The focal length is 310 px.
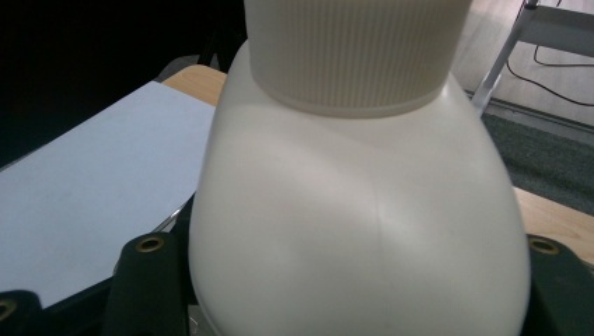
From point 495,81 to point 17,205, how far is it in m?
1.64

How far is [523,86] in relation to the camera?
1453mm

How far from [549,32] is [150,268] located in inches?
63.61

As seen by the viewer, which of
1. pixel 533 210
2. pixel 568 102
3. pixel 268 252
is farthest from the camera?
pixel 568 102

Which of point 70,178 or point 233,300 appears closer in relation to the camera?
point 233,300

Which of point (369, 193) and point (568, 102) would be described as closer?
point (369, 193)

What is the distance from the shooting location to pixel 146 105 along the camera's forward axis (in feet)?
1.28

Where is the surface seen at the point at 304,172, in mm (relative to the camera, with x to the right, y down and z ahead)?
(2, 1, 64)

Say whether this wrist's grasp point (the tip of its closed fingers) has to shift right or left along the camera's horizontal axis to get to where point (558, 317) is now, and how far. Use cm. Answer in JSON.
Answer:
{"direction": "right", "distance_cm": 4.1}

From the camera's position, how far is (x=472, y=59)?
5.288 feet

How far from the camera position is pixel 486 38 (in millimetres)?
1758

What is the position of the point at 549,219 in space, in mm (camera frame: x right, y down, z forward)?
(244, 50, 290)

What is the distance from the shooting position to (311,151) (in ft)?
0.22

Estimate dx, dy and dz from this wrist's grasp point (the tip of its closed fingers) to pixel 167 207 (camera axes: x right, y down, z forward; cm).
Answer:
(-13.0, 3.1, 17.4)

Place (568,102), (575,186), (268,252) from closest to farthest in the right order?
(268,252) < (575,186) < (568,102)

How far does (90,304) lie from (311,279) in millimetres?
59

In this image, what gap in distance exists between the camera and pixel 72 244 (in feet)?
0.86

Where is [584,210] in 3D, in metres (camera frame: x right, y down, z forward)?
(0.966, 0.145, 1.014)

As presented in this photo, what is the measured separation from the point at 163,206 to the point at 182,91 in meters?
0.21

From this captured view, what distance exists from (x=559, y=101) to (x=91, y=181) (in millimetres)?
1787

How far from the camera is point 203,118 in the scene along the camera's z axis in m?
0.37

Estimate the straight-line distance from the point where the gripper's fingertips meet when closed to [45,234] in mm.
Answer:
286

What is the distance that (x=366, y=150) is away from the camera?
66mm

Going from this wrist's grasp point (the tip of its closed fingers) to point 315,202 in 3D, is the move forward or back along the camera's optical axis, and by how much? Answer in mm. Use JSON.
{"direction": "back", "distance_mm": 51}

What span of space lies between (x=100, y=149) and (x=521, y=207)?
44.8cm

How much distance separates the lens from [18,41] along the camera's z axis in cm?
87.7
